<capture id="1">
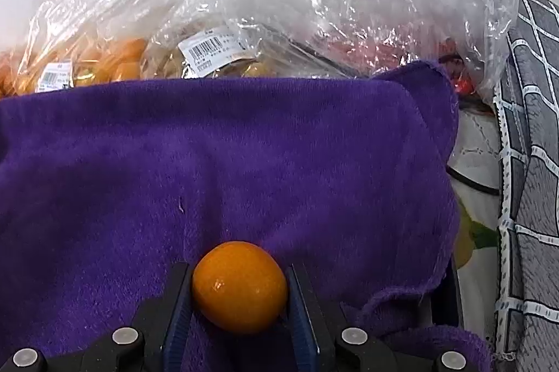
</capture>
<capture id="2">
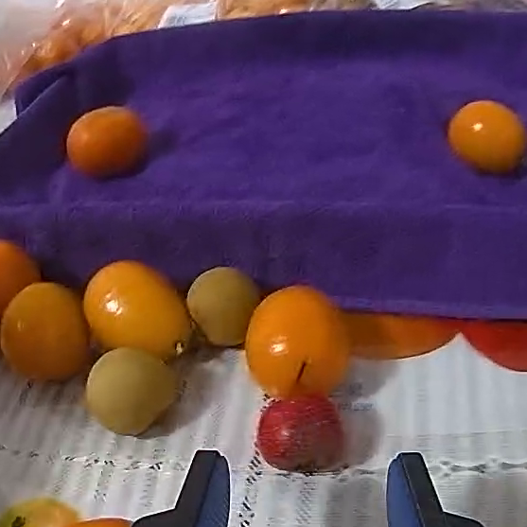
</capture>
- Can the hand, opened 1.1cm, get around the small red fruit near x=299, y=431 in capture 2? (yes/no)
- no
